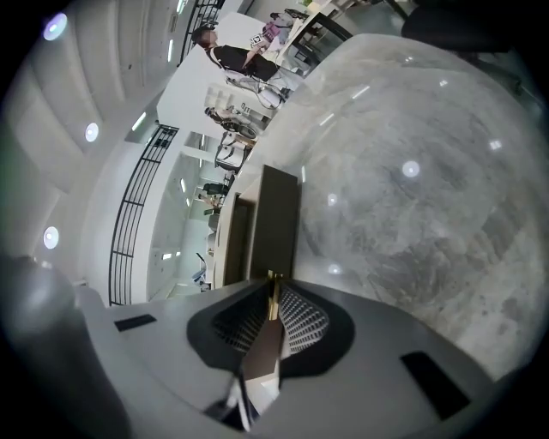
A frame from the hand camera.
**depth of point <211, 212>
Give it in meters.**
3.23 m

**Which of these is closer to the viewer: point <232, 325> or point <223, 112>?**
Point <232, 325>

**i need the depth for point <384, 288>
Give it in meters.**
0.13 m

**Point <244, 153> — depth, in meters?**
3.80 m

